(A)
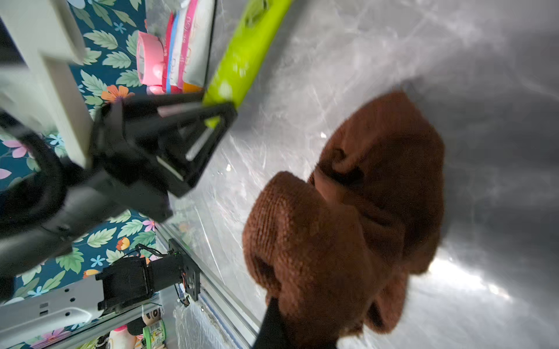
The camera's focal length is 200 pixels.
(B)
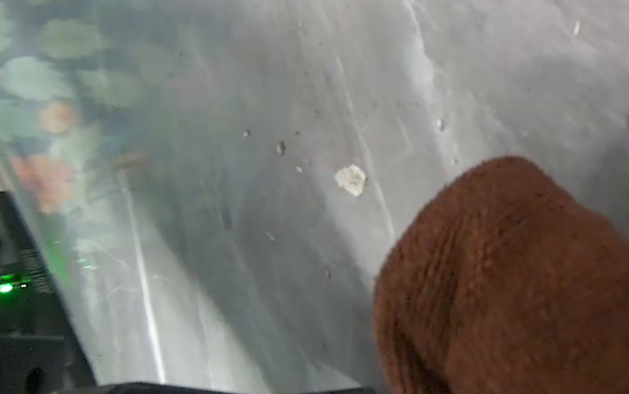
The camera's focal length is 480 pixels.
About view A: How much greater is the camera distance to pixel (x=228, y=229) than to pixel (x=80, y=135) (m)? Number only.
0.183
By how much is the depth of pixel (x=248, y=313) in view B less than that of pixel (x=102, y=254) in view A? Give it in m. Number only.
0.456
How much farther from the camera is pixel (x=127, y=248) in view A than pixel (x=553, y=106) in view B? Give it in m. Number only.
0.598
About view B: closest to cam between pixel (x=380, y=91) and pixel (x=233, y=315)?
pixel (x=380, y=91)
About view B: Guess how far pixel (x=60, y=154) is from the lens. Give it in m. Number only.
0.323
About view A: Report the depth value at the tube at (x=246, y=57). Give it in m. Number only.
0.155
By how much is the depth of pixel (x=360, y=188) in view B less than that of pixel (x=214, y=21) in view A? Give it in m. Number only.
0.162
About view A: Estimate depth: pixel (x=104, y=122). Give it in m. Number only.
0.149
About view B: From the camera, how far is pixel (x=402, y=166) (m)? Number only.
0.119
